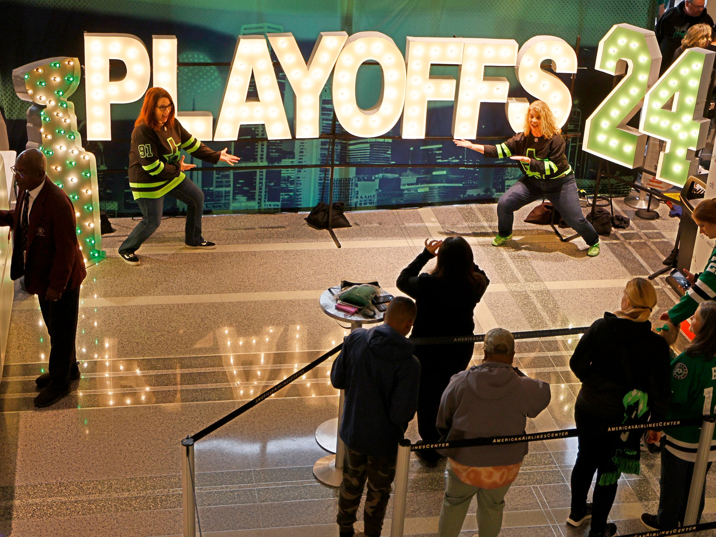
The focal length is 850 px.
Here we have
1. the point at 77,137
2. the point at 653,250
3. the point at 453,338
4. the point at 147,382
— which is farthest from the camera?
the point at 653,250

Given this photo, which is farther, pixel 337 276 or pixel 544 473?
pixel 337 276

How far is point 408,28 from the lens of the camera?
867 centimetres

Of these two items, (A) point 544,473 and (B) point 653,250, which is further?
(B) point 653,250

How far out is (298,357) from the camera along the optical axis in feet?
21.0

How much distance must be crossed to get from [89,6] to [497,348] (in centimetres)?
576

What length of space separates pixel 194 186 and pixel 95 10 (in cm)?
189

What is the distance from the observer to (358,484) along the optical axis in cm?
424

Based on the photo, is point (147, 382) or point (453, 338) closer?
point (453, 338)

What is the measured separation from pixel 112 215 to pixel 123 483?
4.28 m

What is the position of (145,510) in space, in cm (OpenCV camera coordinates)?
(-117, 133, 470)

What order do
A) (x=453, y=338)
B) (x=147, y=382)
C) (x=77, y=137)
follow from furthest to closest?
(x=77, y=137) > (x=147, y=382) > (x=453, y=338)

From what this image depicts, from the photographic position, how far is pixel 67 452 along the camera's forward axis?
519 cm

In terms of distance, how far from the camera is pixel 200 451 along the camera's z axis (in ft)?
16.5

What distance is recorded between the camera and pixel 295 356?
6.40m

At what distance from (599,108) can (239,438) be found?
5006 mm

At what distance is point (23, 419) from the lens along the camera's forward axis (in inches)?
217

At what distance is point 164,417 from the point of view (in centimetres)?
558

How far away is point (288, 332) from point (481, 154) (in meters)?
3.72

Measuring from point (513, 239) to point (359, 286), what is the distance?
3.54 meters

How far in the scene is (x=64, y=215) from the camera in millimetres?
5321

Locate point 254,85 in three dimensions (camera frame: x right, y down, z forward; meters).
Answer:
(-1.03, -1.83, 8.54)

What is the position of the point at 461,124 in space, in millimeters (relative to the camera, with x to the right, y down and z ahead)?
(1012, -1404, 8294)
